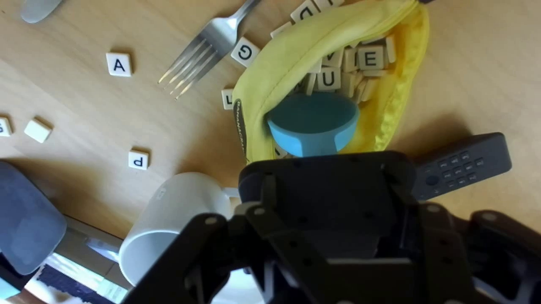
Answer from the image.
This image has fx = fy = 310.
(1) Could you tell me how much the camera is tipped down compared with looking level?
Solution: 61°
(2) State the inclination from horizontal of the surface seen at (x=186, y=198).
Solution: 86°
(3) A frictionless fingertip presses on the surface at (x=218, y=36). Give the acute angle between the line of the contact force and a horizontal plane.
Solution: 84°
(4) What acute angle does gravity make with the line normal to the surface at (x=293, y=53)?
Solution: 42°
